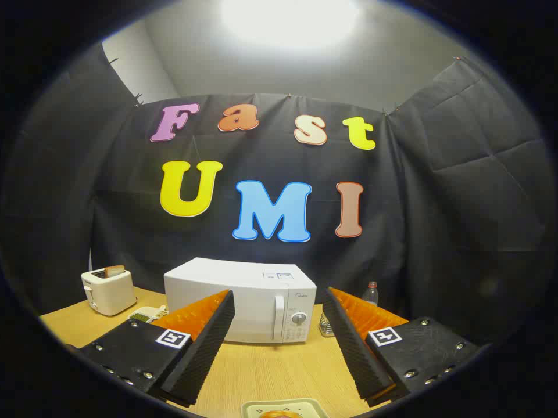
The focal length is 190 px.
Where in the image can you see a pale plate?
(283,407)

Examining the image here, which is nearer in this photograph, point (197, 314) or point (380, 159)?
point (197, 314)

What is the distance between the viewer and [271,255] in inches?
31.30

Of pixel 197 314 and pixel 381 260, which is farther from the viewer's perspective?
pixel 381 260

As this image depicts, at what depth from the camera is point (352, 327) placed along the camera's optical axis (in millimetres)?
80

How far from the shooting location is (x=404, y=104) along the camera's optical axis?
0.780m

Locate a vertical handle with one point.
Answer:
[279, 317]

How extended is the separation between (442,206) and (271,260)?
786mm

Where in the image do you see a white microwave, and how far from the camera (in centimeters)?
[245,299], 39.9 centimeters

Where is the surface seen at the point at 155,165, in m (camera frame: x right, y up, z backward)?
(-0.637, 0.264, -0.813)

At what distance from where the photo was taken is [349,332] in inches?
3.09

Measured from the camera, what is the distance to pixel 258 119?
0.914 meters

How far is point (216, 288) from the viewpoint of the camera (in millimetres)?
393

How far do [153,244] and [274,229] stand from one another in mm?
580

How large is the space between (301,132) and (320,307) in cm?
95.0

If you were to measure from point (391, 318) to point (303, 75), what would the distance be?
6.000 ft

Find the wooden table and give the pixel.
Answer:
(263,366)

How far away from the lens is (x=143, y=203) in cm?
76.5

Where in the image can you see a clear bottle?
(371, 293)

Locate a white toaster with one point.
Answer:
(107, 291)

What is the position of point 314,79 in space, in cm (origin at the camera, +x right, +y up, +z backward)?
(30.0, 127.3, -124.1)

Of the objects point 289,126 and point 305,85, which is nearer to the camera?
point 289,126

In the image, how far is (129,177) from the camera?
0.773 meters
